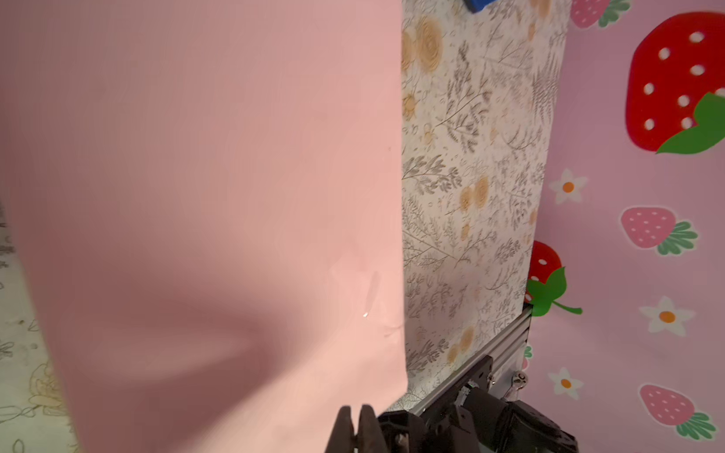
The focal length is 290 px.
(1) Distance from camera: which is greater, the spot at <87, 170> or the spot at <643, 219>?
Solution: spot at <643, 219>
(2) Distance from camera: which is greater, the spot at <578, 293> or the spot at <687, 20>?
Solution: spot at <578, 293>
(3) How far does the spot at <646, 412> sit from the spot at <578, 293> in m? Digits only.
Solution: 0.222
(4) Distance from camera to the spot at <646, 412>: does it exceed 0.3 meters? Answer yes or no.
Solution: Yes.
